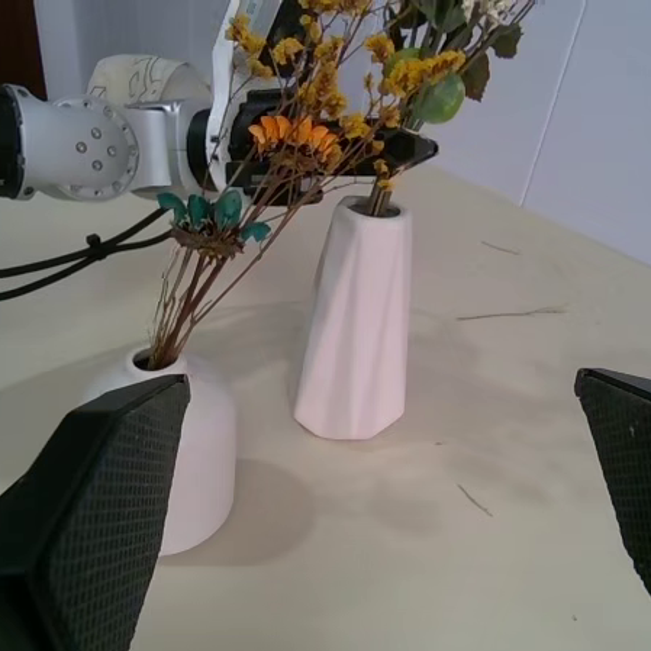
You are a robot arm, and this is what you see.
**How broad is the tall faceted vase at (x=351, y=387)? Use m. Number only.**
0.058

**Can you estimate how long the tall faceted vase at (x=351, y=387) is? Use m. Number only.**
0.149

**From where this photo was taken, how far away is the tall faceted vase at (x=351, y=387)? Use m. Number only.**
0.345

